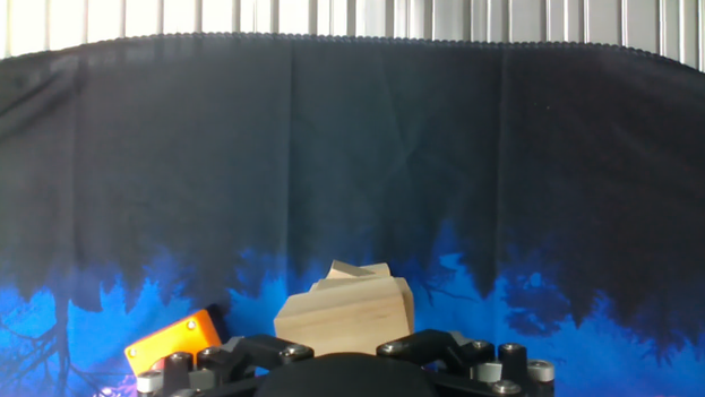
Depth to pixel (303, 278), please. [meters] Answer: 0.528 m
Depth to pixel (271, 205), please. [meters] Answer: 0.529 m
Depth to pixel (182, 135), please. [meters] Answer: 0.529 m
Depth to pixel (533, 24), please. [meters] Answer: 0.530 m
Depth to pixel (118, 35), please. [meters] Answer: 0.533 m
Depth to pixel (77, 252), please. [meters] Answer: 0.530 m
